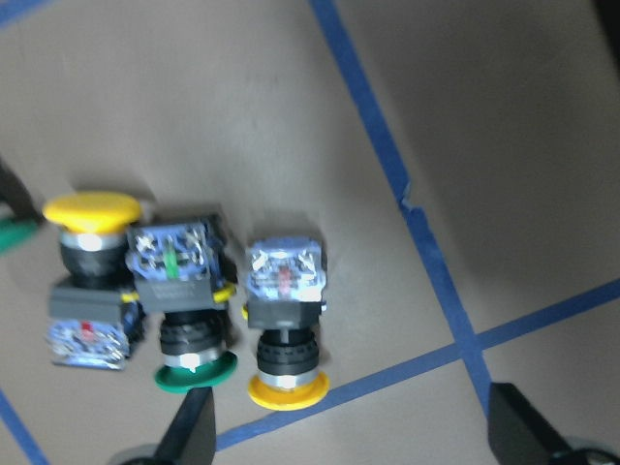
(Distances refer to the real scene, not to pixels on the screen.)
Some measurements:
* **point-to-point distance the spot at (223, 353)–the spot at (278, 387):** 31 mm
* **distance between the spot at (386, 62) and the spot at (220, 321):** 141 mm
* **camera range to the spot at (223, 353):** 212 mm
* **depth at the spot at (51, 180):** 218 mm
* **dist the spot at (51, 180) to the spot at (40, 67):** 52 mm
